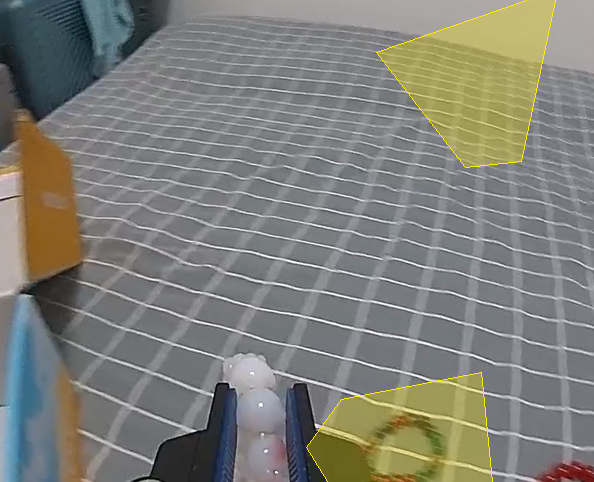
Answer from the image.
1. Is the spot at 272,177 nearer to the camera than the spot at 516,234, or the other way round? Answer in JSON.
{"estimate": "spot at 516,234"}
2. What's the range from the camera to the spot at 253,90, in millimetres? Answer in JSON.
{"estimate_mm": 877}
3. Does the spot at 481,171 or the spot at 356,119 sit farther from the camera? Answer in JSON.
{"estimate": "spot at 356,119"}
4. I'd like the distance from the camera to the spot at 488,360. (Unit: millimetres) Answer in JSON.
{"estimate_mm": 399}
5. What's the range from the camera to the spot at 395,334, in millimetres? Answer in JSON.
{"estimate_mm": 423}
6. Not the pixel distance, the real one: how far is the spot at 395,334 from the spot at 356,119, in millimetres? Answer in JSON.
{"estimate_mm": 465}
